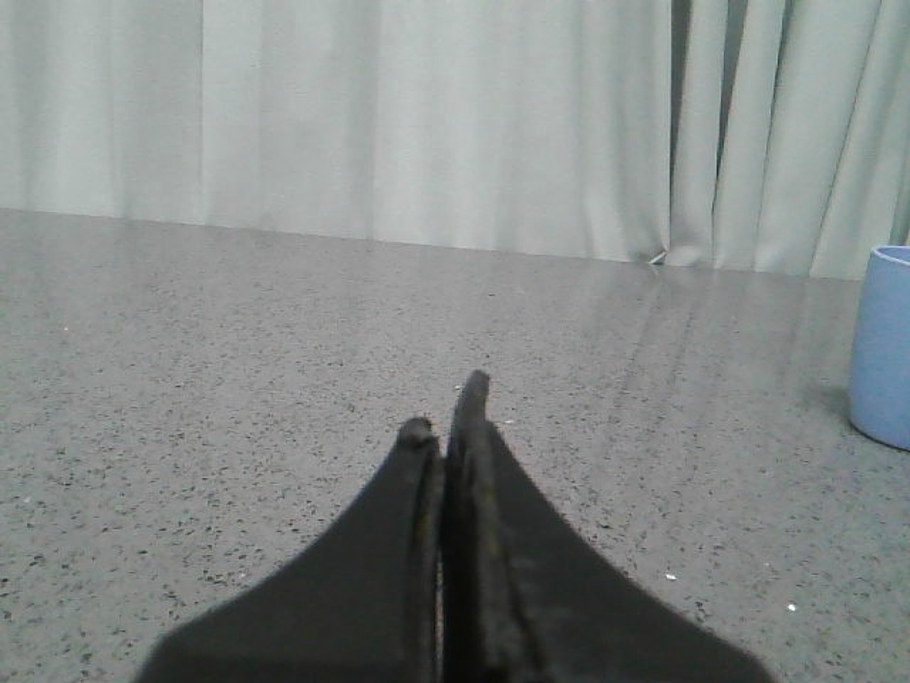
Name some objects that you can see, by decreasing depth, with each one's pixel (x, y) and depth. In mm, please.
white curtain: [737, 134]; 780 mm
blue cup: [879, 384]; 396 mm

